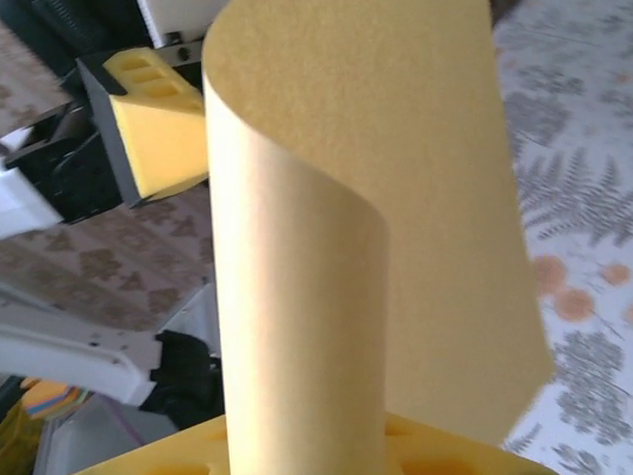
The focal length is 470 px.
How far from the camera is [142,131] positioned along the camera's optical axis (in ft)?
0.476

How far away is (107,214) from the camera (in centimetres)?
71.3

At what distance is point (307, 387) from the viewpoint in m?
0.049

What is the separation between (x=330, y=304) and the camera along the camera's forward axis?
0.160 feet

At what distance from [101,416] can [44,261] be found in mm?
297

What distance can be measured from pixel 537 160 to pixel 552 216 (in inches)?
3.00

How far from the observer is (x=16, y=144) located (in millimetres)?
298

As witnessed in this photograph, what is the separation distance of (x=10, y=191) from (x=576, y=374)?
1.383ft

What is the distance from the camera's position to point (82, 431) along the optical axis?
818mm

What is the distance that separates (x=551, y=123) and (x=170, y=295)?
2.136 feet

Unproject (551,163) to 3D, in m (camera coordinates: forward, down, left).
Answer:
(0.477, -0.074, -0.237)

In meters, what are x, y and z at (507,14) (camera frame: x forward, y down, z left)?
(0.658, -0.308, -0.265)

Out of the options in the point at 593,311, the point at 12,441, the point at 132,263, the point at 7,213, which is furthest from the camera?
the point at 12,441

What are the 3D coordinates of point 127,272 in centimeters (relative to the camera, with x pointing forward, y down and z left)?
(77.9, 5.9, 32.2)

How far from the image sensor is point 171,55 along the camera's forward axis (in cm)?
20.4

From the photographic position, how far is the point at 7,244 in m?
0.687

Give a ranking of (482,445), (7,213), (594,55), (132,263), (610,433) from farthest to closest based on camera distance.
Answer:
1. (132,263)
2. (594,55)
3. (610,433)
4. (7,213)
5. (482,445)

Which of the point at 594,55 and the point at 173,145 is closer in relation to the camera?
the point at 173,145

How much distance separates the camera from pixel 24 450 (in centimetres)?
256.5

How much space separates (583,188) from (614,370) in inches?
6.89

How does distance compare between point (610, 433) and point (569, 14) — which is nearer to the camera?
point (610, 433)

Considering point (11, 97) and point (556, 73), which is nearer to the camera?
point (556, 73)
